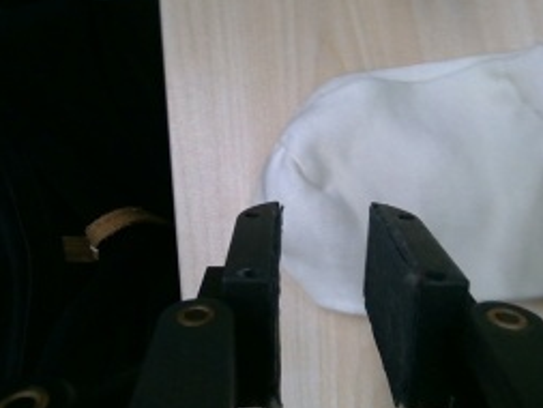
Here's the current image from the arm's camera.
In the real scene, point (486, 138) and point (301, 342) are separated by 10.1 centimetres, point to point.
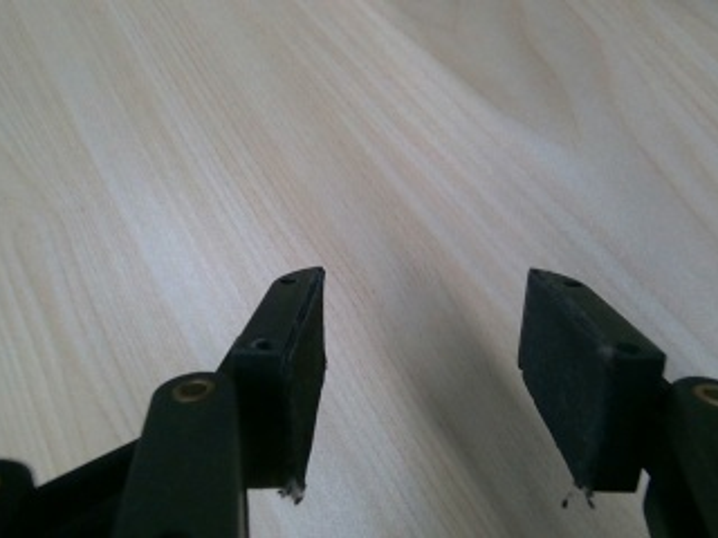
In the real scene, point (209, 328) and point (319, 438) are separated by 4.8 centimetres, point to point.
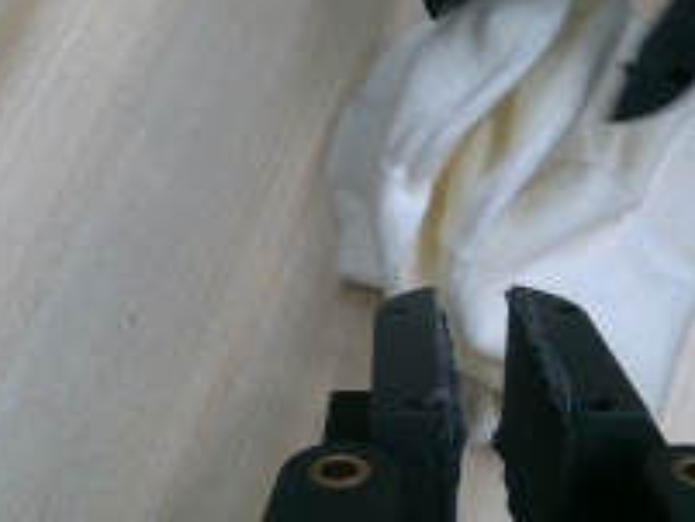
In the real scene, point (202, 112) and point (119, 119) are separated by 1.7 centimetres, point to point.
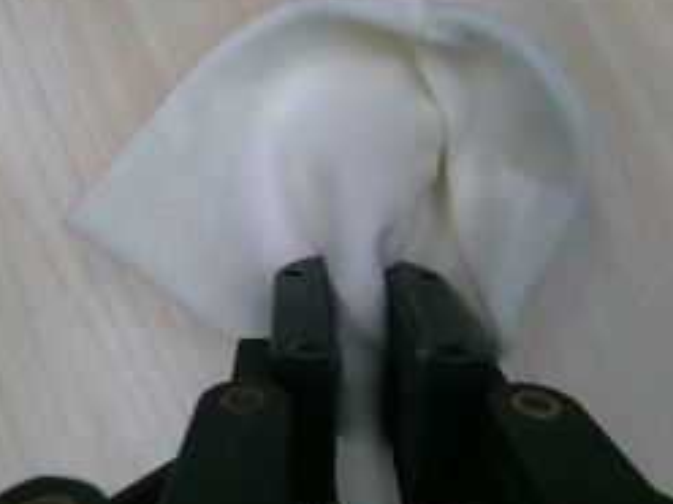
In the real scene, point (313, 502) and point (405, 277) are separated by 3.5 centimetres, point to point.
